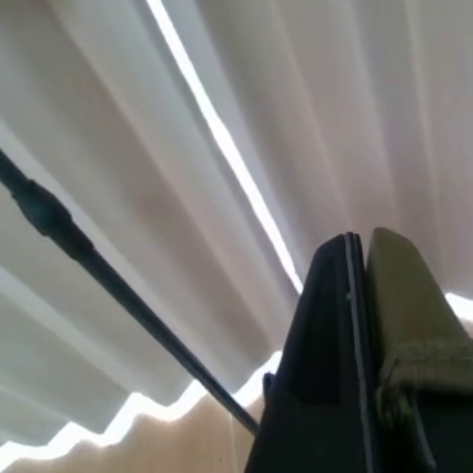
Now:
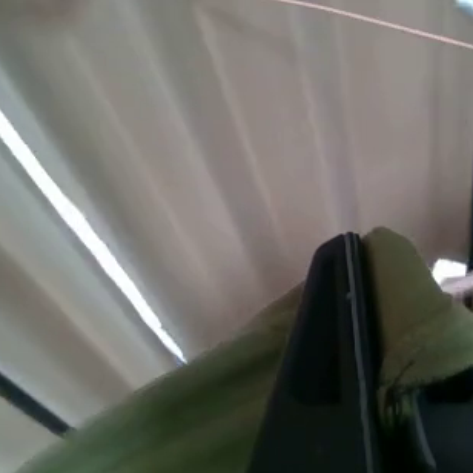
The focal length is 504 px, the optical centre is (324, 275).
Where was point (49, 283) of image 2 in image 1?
[203, 221]
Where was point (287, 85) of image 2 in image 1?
out of view
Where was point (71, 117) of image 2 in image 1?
[250, 52]
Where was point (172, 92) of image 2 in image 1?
[361, 32]
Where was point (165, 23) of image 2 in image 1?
out of view
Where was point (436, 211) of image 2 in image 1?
out of view
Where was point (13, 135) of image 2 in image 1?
[192, 69]
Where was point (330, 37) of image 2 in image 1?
out of view
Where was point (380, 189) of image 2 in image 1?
out of view
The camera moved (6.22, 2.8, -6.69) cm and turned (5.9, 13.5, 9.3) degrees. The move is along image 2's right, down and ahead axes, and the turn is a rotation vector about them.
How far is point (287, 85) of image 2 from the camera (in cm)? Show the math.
In image 1: out of view, so can't triangulate
Depth ≈ 73.0 cm
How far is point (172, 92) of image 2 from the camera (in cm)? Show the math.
In image 1: (361, 32)
Lens distortion: small
Without the rotation = (361, 32) rotated by (-5.9, -13.5, -9.3) degrees = (208, 96)
Disparity in x = 208 - 172 = 36 px
Pixels from centre = 208 - 324 = -116 px
Depth = (focal length * move right - pixels from centre * move ahead) / disparity = (504 * 6.22 - (-116) * (-6.69)) / 36 = (3134.88 - 776.04) / 36 = 2358.84 / 36 = 65.5 cm
